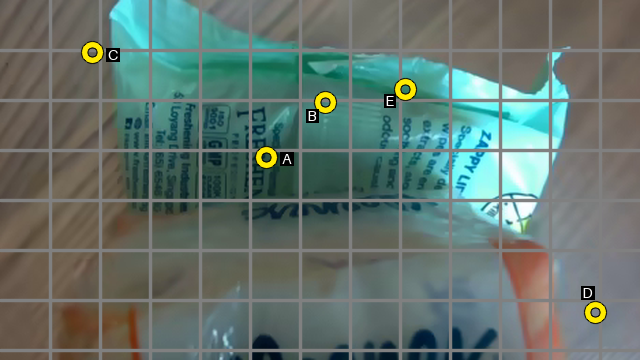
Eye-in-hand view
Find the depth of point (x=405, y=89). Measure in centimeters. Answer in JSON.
{"answer_cm": 19.6}

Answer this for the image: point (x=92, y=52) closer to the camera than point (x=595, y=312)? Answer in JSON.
{"answer": true}

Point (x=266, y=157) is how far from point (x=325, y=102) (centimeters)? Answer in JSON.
{"answer_cm": 3.5}

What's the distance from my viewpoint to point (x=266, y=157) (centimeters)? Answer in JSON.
{"answer_cm": 19.6}

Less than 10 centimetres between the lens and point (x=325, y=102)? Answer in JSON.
{"answer": false}

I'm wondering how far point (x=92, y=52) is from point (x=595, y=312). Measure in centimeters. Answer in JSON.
{"answer_cm": 29.4}

